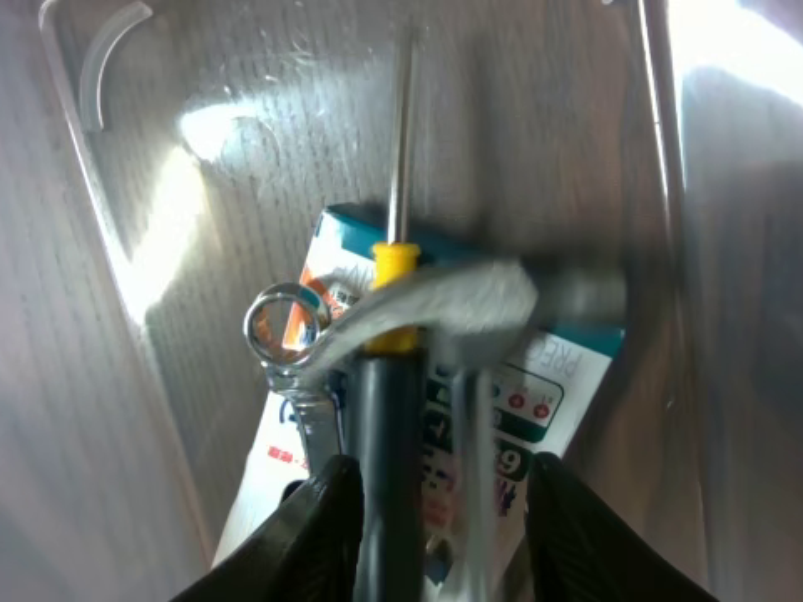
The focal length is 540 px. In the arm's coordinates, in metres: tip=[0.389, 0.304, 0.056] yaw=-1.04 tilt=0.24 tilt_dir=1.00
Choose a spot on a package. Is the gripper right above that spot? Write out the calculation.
Package: at (546, 382)
Where the gripper would land: (447, 431)
Gap right in the image ≈ 0.021 m
Gap up in the image ≈ 0.012 m
Image right, in the arm's axes = (cos(yaw), sin(yaw)) = (cos(-1.04), sin(-1.04)) = (0.506, -0.862)
Image up, in the arm's axes = (-sin(yaw), cos(yaw)) = (0.862, 0.506)
Move = gap right × image right + gap up × image up = 0.021 × (0.506, -0.862) + 0.012 × (0.862, 0.506) = (0.021, -0.012) m
Target = tip + move = (0.389, 0.304) + (0.021, -0.012) = (0.410, 0.292) m
Distance to move = √(0.021² + (-0.012)²) = 0.024 m
Lined up (within 0.02 m)? 0.024 ≥ 0.02, so no
